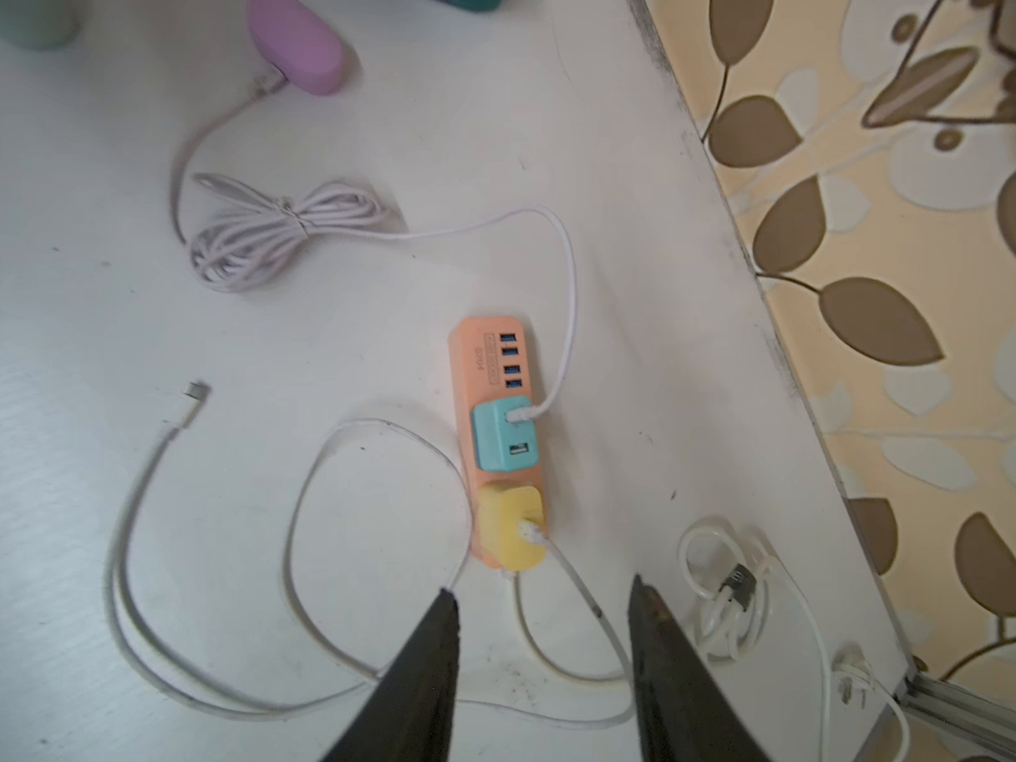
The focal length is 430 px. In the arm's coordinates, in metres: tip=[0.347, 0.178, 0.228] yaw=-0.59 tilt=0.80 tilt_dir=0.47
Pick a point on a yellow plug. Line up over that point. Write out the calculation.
Yellow plug: at (512, 503)
Going straight down, the gripper lands at: (398, 519)
Gap right in the picture: about 0.061 m
Gap up in the picture: about 0.011 m
Picture right, in the arm's axes = (cos(yaw), sin(yaw)) = (cos(-0.59), sin(-0.59)) = (0.831, -0.556)
Picture up, in the arm's axes = (-sin(yaw), cos(yaw)) = (0.556, 0.831)
Move = gap right * picture right + gap up * picture up = 0.061 * (0.831, -0.556) + 0.011 * (0.556, 0.831) = (0.057, -0.025) m
Target = tip + move = (0.347, 0.178) + (0.057, -0.025) = (0.404, 0.153) m
Length of the move = sqrt(0.057^2 + (-0.025)^2) = 0.062 m
Lined up to begin with (within 0.02 m)? 0.062 >= 0.02, so no
